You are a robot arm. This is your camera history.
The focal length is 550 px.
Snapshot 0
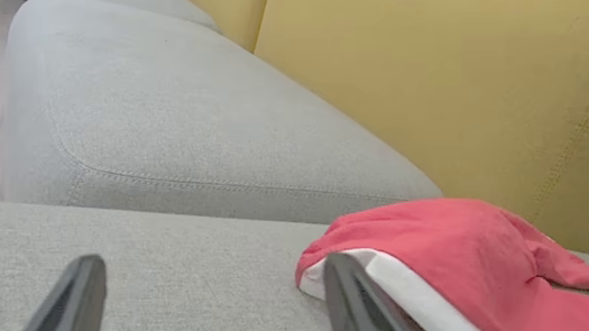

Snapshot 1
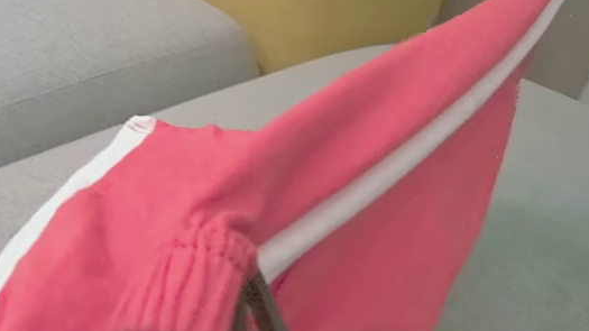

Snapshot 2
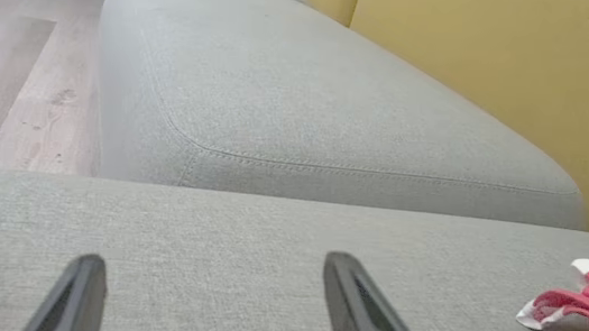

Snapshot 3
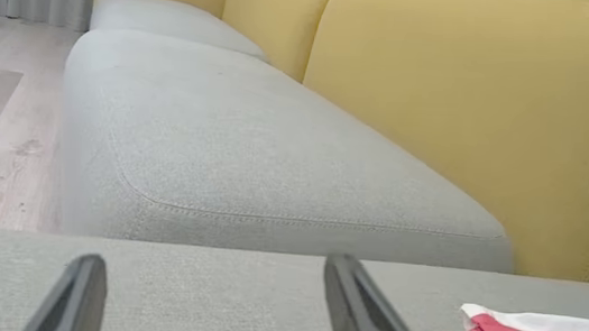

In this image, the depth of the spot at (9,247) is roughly 0.328 m.
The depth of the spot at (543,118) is 0.839 m.
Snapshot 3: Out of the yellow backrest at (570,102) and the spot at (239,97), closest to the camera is the yellow backrest at (570,102).
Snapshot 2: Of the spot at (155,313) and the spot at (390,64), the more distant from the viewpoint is the spot at (390,64).
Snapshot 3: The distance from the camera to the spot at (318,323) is 0.330 m.
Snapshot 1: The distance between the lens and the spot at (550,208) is 0.399 m.
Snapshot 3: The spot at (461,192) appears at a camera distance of 0.861 m.
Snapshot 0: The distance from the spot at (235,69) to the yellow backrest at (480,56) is 0.408 m.
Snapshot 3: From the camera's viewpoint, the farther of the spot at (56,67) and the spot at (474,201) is the spot at (56,67).
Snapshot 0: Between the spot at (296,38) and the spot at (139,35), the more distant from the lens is the spot at (296,38).
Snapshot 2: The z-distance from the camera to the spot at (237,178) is 0.529 m.
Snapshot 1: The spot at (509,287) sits 0.319 m from the camera.
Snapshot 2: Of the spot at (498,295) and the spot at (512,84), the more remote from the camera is the spot at (512,84).
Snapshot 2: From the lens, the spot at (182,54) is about 0.733 m away.
